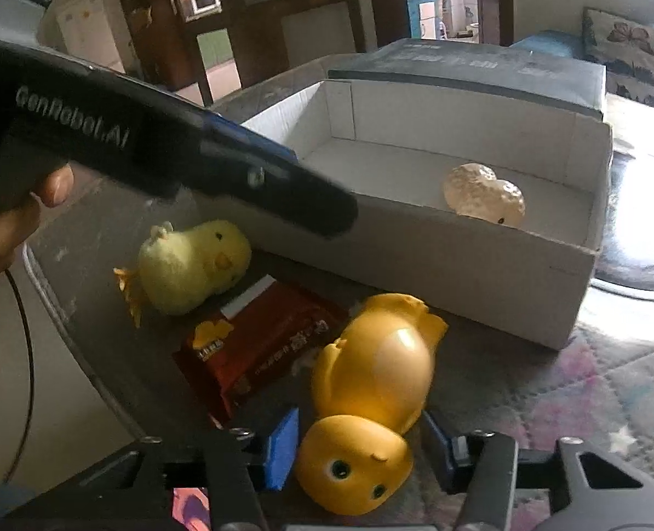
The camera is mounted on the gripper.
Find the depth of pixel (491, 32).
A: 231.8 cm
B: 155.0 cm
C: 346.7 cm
A: 231.8 cm
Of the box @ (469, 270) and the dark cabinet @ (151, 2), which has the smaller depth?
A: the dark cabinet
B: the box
B: the box
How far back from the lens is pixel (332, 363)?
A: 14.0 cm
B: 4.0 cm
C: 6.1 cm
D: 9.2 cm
A: 14.0 cm
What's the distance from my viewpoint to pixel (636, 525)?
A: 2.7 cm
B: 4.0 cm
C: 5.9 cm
B: 4.0 cm
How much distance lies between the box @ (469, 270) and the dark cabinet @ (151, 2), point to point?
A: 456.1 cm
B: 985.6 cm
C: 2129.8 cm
A: 456.1 cm
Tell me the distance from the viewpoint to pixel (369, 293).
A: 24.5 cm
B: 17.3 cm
A: 24.5 cm
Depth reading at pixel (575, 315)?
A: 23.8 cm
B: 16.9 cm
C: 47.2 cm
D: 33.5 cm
B: 16.9 cm
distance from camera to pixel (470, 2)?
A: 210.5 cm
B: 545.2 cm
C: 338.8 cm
C: 338.8 cm
